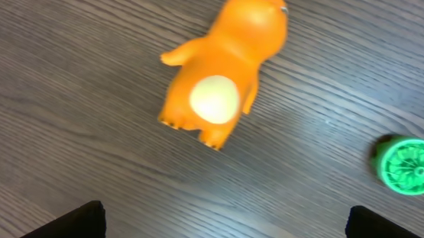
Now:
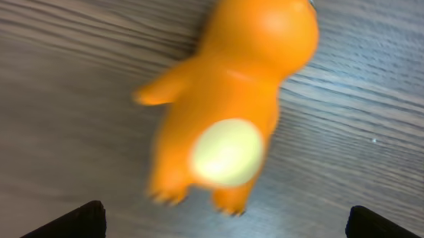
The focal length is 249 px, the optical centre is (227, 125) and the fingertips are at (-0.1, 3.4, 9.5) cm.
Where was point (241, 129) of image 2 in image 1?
[226, 84]
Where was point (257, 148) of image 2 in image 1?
[235, 100]
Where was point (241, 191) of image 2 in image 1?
[219, 132]
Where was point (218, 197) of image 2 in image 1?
[202, 134]
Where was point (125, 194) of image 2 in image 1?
[136, 138]
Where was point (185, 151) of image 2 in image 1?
[187, 93]
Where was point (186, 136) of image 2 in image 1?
[189, 84]
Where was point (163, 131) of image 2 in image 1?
[174, 81]
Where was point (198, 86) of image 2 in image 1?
[202, 54]
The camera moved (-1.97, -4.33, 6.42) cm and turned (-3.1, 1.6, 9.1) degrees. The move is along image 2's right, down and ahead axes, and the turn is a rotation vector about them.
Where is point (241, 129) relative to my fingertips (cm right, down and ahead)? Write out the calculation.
Match in image 1: (226, 84)
Lens distortion: small
Corrected for the turn = (226, 84) rotated by (3.1, -1.6, -9.1) degrees = (211, 71)
Shift in y = 71 - 129 = -58 px
Pixels from centre = 71 - 125 = -54 px
Depth = (focal length * move down - pixels from centre * move ahead) / shift = (249 * (-4.33) - (-54) * 6.42) / (-58) = (-1078.17 - (-346.68)) / (-58) = -731.49 / (-58) = 12.6 cm
Right of the camera = (x - centre x) * depth / focal length = (241 - 227) * 12.6 / 249 = 0.7 cm
Down from the camera = (y - centre y) * depth / focal length = (129 - 125) * 12.6 / 249 = 0.2 cm
From the fingertips = (right, down, depth) - fingertips = (0.7, 0.2, 12.6) - (-0.1, 3.4, 9.5) = (0.8, -3.2, 3.1) cm
Between the fingers? no
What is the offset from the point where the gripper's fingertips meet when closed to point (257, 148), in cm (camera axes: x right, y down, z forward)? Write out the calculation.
Match in image 1: (235, 100)
Lens distortion: small
Corrected for the turn = (235, 100) rotated by (3.1, -1.6, -9.1) degrees = (223, 86)
Shift in y = 86 - 148 = -62 px
Pixels from centre = 86 - 125 = -39 px
Depth = (focal length * move down - pixels from centre * move ahead) / shift = (249 * (-4.33) - (-39) * 6.42) / (-62) = (-1078.17 - (-250.38)) / (-62) = -827.79 / (-62) = 13.4 cm
Right of the camera = (x - centre x) * depth / focal length = (257 - 227) * 13.4 / 249 = 1.6 cm
Down from the camera = (y - centre y) * depth / focal length = (148 - 125) * 13.4 / 249 = 1.2 cm
From the fingertips = (right, down, depth) - fingertips = (1.6, 1.2, 13.4) - (-0.1, 3.4, 9.5) = (1.7, -2.2, 3.9) cm
Between the fingers? no
